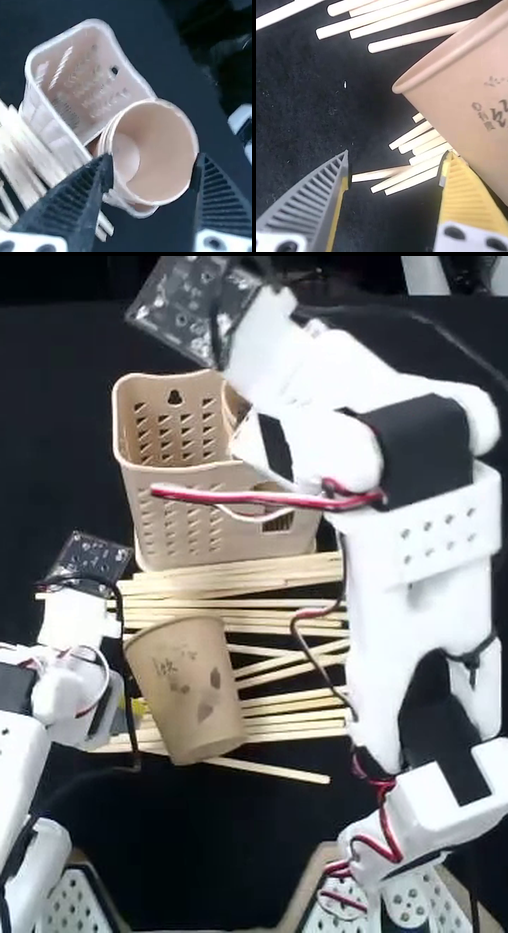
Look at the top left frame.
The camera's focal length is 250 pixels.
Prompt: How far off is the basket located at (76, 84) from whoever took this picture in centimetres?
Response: Maybe 32.0 centimeters.

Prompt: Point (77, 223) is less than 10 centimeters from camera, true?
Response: yes

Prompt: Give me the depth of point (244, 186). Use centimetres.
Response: Close to 45.4 centimeters.

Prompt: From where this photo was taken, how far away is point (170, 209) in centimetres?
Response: 38.4 centimeters.

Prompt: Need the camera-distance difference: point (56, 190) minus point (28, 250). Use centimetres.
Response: About 2.6 centimeters further away.

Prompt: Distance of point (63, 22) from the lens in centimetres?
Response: Maybe 35.5 centimeters.

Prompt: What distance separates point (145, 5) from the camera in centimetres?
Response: Roughly 41.8 centimeters from the viewpoint.

